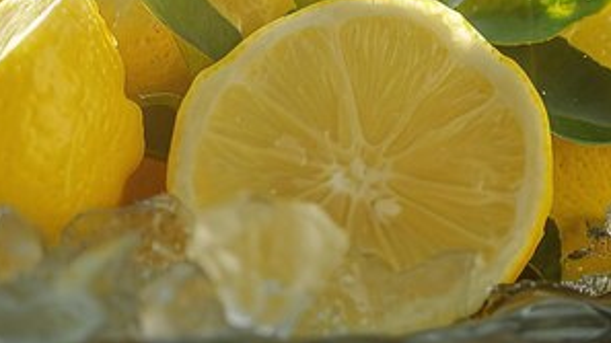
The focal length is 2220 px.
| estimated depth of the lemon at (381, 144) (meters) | 0.359 |
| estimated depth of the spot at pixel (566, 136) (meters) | 0.384 |
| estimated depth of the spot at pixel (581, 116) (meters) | 0.386 |
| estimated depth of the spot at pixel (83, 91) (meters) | 0.349 |
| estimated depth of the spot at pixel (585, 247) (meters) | 0.386 |
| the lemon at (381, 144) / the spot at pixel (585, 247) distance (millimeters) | 47 |
